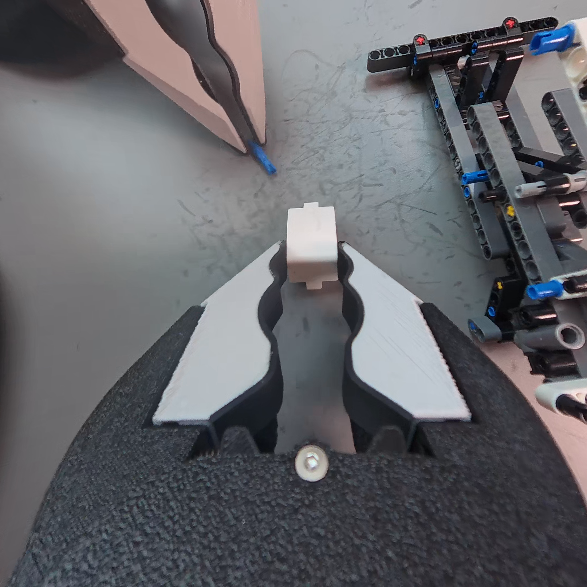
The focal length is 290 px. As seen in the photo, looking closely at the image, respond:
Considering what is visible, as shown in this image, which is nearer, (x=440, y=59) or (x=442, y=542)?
(x=442, y=542)

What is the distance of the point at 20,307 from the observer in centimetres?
17.7

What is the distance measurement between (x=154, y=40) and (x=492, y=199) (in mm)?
153

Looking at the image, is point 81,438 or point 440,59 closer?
point 81,438

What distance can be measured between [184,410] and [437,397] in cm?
5.7

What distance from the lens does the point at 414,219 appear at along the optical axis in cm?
15.1

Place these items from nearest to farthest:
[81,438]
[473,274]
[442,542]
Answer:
[442,542]
[81,438]
[473,274]

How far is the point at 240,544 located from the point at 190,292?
0.438ft

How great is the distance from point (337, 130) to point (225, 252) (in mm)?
95

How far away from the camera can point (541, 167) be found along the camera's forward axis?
0.113 meters

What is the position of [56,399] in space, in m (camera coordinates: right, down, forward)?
(-0.123, 0.054, 0.169)

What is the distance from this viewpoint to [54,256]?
178 mm

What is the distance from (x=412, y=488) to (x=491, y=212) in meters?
0.127

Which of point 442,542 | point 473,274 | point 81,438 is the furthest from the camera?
point 473,274

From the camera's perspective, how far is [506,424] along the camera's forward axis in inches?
2.38

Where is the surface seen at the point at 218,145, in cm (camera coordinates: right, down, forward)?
(-4.3, -8.9, 17.1)

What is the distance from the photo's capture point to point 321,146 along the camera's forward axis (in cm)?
16.2

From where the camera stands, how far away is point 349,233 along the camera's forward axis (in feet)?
0.511

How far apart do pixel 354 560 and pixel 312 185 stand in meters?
0.154

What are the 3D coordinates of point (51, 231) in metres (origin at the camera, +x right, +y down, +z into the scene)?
(-0.139, -0.038, 0.180)

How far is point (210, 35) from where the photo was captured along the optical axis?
127 millimetres

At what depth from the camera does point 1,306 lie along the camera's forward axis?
17.9cm
